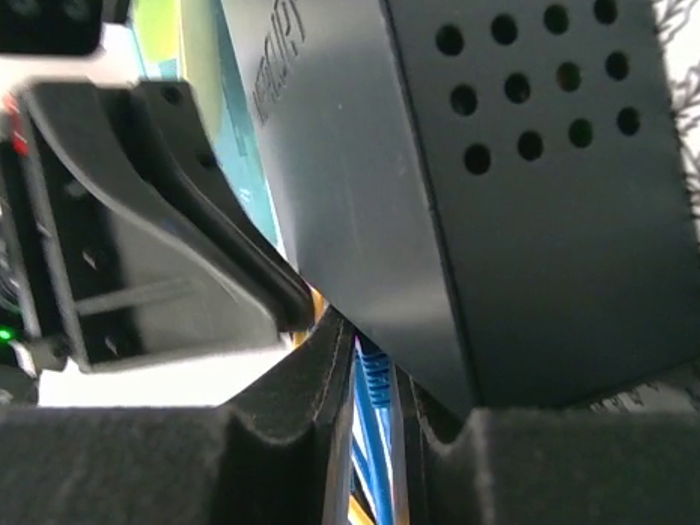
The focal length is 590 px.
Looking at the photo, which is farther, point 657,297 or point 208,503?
point 657,297

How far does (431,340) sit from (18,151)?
19.4 cm

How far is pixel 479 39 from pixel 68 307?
0.594ft

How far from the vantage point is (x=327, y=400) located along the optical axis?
0.271 feet

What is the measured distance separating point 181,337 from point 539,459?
165 mm

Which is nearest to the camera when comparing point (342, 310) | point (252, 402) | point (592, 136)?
point (592, 136)

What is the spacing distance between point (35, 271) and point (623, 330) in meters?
0.204

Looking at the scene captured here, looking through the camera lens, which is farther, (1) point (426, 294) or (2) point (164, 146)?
(2) point (164, 146)

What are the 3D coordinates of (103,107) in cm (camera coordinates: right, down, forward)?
(-8.7, -5.5, 21.0)

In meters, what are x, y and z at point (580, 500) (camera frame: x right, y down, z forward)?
(0.012, 0.012, 0.031)

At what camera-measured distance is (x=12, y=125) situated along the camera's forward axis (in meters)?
0.202

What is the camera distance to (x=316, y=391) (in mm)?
87

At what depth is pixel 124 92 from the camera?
22.0cm

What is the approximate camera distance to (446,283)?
5.8 cm

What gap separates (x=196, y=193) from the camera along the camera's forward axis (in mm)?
195

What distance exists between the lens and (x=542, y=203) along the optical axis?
0.054 metres

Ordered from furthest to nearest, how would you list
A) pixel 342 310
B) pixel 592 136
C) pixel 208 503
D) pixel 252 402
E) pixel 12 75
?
pixel 12 75
pixel 342 310
pixel 252 402
pixel 592 136
pixel 208 503

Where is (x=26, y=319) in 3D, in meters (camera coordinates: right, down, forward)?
(-0.109, 0.019, 0.205)

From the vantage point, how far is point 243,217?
0.628ft

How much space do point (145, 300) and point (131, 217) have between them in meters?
0.027

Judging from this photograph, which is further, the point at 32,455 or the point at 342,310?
the point at 342,310

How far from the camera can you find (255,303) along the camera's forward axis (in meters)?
0.161

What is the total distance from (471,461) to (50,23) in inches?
9.36
